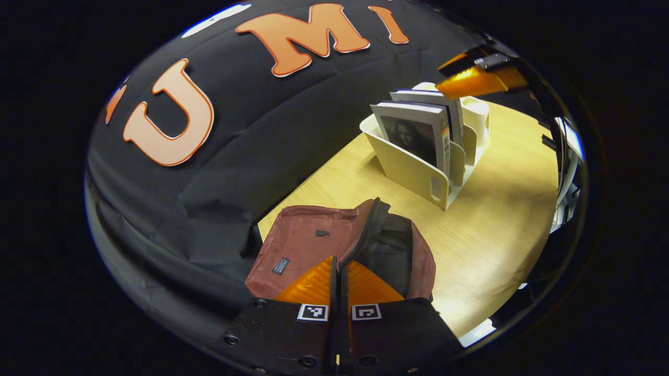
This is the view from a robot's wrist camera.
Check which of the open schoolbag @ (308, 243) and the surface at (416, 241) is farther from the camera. The open schoolbag @ (308, 243)
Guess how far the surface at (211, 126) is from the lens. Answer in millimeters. About 317 mm
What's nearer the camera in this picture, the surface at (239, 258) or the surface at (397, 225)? The surface at (397, 225)
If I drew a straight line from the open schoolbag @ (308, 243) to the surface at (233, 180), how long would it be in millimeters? About 339 mm
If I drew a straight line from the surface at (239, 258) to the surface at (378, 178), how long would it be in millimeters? About 562 mm
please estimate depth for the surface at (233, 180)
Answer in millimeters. About 470 mm
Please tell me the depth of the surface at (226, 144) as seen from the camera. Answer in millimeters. About 380 mm
